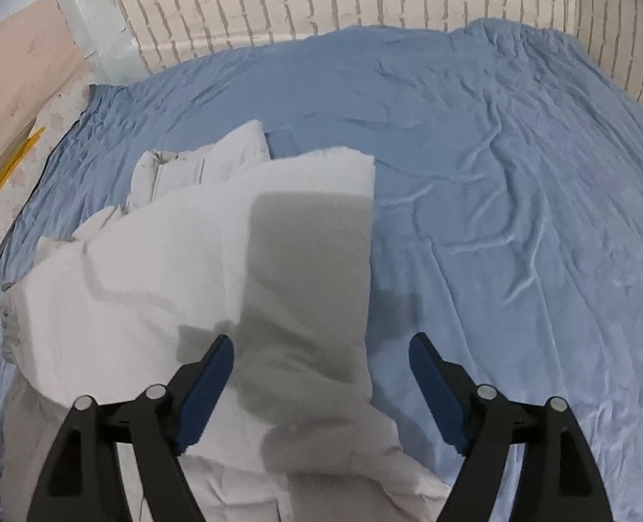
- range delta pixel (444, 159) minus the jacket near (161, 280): 137 millimetres
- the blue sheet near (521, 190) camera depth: 257 millimetres
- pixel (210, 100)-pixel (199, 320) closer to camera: Pixel (199, 320)
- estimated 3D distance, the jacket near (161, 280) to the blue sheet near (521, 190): 369 millimetres
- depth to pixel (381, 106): 382 millimetres
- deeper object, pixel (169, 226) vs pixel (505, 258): Pixel (505, 258)
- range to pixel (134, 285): 164 millimetres
